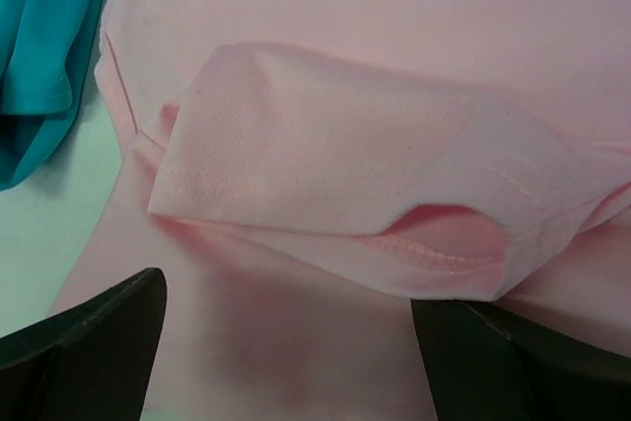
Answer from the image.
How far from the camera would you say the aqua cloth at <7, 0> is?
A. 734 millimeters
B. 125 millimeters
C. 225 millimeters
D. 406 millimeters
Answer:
C. 225 millimeters
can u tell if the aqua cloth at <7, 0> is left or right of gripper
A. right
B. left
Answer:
B. left
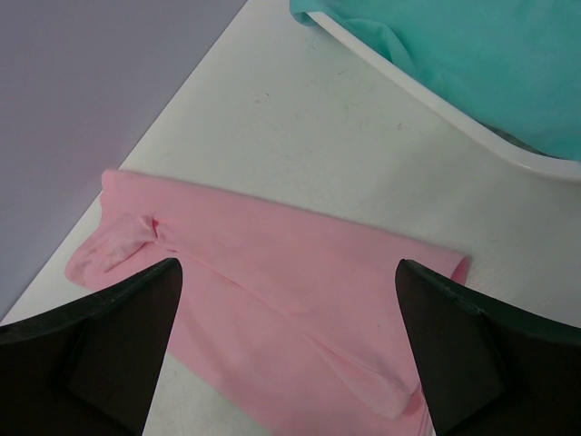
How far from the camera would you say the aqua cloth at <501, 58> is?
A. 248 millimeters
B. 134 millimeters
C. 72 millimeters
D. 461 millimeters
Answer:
A. 248 millimeters
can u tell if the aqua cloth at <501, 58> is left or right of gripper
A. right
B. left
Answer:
A. right
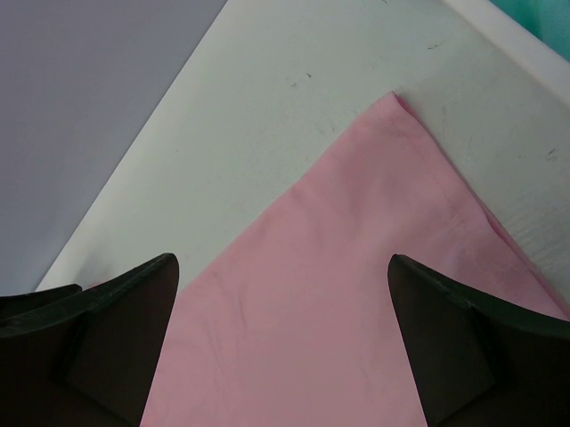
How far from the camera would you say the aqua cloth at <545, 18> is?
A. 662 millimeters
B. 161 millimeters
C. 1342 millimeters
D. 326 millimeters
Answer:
B. 161 millimeters
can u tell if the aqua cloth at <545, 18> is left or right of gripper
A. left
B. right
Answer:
B. right
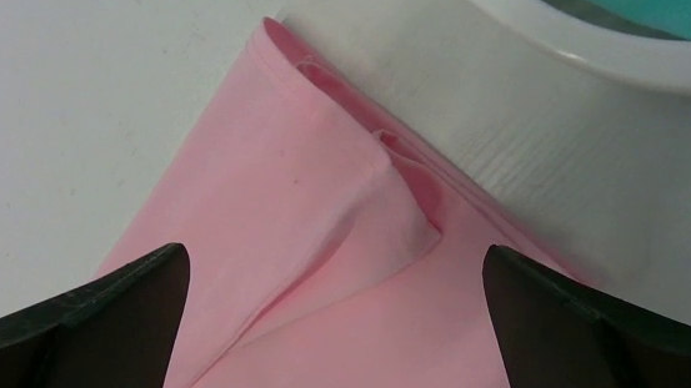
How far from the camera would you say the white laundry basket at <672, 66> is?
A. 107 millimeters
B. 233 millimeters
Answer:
A. 107 millimeters
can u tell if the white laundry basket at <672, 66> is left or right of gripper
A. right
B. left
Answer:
A. right
